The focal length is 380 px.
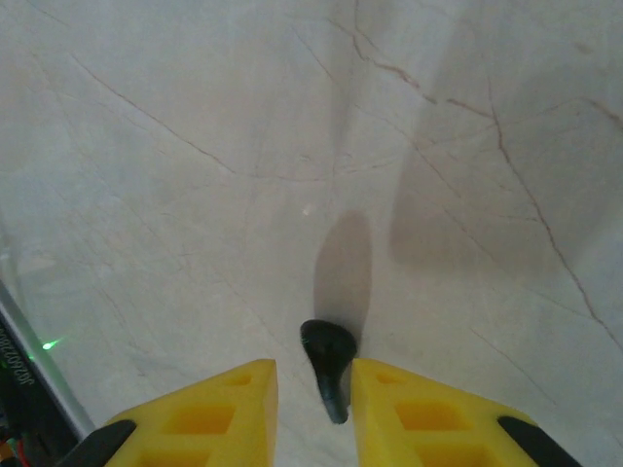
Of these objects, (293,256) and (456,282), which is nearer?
(456,282)

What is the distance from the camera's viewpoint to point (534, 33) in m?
0.072

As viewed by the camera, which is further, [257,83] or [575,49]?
[257,83]

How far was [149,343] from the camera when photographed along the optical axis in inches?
6.40

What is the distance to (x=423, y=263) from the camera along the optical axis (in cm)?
9.3

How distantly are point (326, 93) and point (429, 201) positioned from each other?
0.037 meters

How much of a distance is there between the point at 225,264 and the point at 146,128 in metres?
0.055

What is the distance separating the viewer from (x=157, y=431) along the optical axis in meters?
0.060

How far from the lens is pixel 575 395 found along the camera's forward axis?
0.269 feet

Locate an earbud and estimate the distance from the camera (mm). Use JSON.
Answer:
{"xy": [328, 366], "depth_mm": 100}

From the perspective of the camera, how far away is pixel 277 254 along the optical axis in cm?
11.5

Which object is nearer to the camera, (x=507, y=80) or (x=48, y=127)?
(x=507, y=80)

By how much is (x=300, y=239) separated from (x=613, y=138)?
7.3 centimetres

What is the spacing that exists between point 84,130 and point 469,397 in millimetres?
162

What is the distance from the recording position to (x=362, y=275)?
102 mm

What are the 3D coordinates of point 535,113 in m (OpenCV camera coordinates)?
(0.045, -0.024, 0.074)

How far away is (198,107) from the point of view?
119 mm

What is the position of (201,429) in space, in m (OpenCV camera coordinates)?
(-0.020, 0.037, 0.072)
